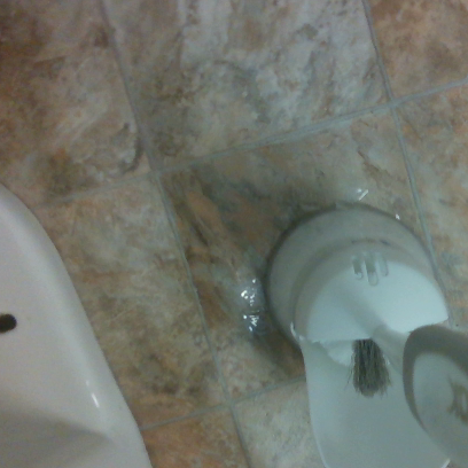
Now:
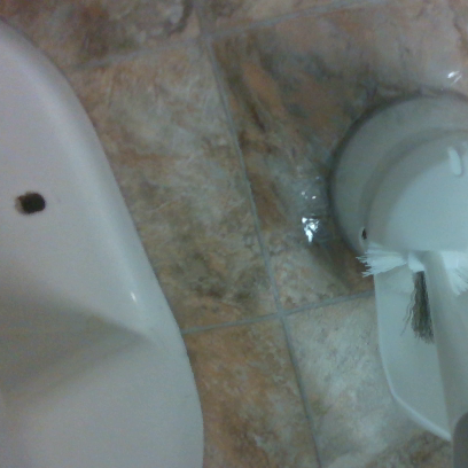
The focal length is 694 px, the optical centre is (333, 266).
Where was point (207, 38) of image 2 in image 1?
[154, 173]
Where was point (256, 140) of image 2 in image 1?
[200, 253]
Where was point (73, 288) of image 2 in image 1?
[43, 395]
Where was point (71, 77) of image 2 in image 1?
[37, 212]
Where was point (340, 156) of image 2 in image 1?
[272, 262]
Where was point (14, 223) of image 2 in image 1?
out of view
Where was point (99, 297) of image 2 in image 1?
[66, 401]
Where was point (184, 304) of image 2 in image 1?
[142, 401]
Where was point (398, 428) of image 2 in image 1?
out of view
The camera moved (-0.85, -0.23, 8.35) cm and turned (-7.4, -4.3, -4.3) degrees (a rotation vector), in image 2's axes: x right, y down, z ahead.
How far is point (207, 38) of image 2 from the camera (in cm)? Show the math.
Match in image 1: (154, 173)
Lens distortion: small
With the camera's turn undone = (154, 173) rotated by (7.4, 4.3, 4.3) degrees = (215, 70)
Parallax in y = 70 - 38 = 32 px
Pixels from centre = 70 - 266 = -196 px
Depth = (focal length × move down - pixels from centre × move ahead) / parallax = (694 × (-0.23) - (-196) × 8.35) / 32 = (-159.62 - (-1636.6)) / 32 = 1476.98 / 32 = 46.2 cm
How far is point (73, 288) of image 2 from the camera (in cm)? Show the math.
Match in image 1: (43, 395)
Lens distortion: small
With the camera's turn undone = (43, 395) rotated by (7.4, 4.3, 4.3) degrees = (101, 283)
Parallax in x = 101 - 73 = 28 px
Pixels from centre = 101 - 333 = -232 px
Depth = (focal length × move right - pixels from centre × move ahead) / parallax = (694 × (-0.85) - (-232) × 8.35) / 28 = (-589.9 - (-1937.2)) / 28 = 1347.3 / 28 = 48.1 cm
